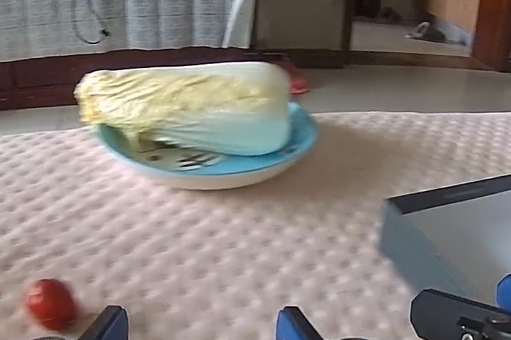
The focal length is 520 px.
A crop window starts centred on the image; to bring it closer to the red fruit seen at (49, 299), should it slide left or right? left
If someone pokes the left side of the cabbage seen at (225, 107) from the camera's perspective, does it slide farther or closer with respect to the red fruit seen at (49, 299)? farther
With a depth crop keeping only points closer than some threshold, which of the cabbage or the red fruit seen at (49, 299) could be kept while the other is removed? the red fruit
Which would more easily pass through a narrow gap, the cabbage or the red fruit seen at (49, 299)? the red fruit
Moving straight from the camera at a steady speed, which of the cabbage or the red fruit seen at (49, 299) would be reached later? the cabbage
Claim one: the red fruit seen at (49, 299) is bigger than the cabbage. Claim two: the cabbage is bigger than the red fruit seen at (49, 299). Which claim is false, claim two or claim one? claim one
